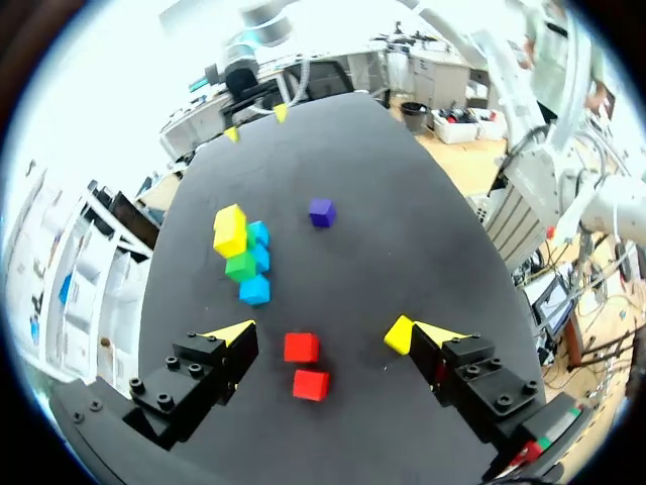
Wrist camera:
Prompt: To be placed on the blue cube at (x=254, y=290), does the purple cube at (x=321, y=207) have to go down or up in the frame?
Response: Down.

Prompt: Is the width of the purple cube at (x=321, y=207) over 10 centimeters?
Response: Nope.

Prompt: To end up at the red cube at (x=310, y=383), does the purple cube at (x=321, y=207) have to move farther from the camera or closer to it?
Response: Closer.

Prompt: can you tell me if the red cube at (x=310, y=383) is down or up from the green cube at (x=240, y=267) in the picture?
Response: Down.

